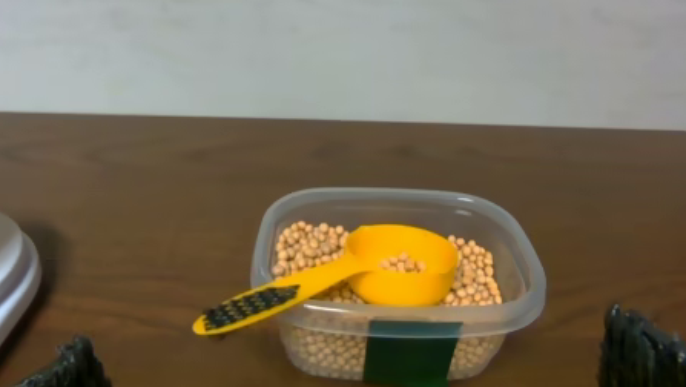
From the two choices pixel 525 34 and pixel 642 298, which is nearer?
pixel 642 298

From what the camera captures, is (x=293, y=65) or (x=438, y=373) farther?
(x=293, y=65)

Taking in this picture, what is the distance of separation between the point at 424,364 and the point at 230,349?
12.0 centimetres

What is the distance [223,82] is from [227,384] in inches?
15.62

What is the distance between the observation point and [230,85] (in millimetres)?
593

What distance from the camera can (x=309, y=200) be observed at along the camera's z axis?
0.33 m

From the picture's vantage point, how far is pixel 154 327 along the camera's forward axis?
31.9 cm

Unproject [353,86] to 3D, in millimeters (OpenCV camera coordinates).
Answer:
(13, -128, 600)

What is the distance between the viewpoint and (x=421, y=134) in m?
0.60

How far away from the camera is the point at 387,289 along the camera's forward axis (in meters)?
0.26

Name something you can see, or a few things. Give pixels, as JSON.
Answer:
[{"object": "tub", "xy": [516, 284]}]

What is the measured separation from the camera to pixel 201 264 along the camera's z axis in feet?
1.23

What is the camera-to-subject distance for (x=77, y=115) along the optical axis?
0.60m

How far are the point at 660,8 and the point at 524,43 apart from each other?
156mm

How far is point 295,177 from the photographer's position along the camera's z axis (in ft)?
1.62

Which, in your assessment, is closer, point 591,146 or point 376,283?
point 376,283

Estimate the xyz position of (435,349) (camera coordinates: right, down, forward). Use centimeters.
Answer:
(4.8, 8.1, 26.0)

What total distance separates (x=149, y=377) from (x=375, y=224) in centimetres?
16.6
